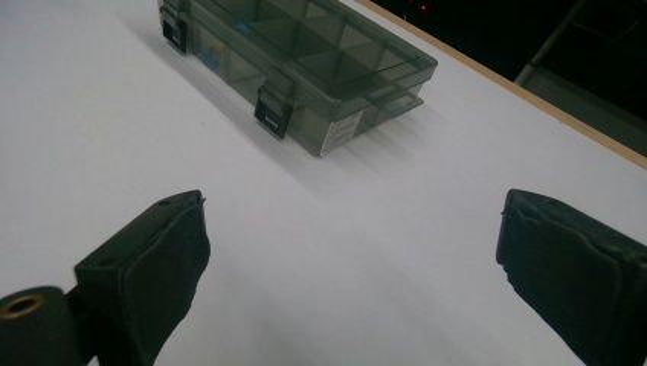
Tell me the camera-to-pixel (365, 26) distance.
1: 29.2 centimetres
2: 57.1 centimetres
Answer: 1
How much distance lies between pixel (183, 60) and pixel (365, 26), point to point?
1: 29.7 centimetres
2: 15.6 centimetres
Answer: 2
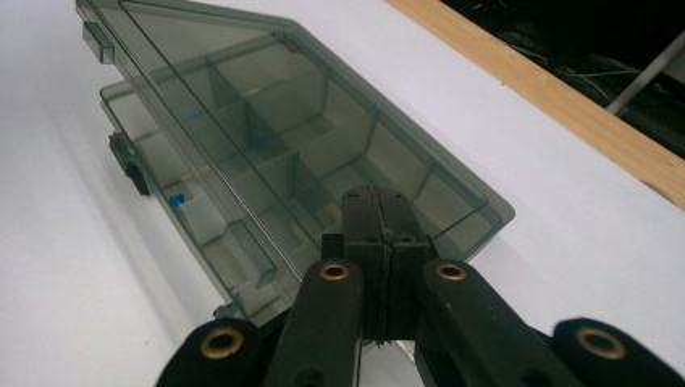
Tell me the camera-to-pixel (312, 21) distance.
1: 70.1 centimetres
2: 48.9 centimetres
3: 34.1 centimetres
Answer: 3
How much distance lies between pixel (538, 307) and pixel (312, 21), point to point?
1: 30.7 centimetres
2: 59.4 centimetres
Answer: 1
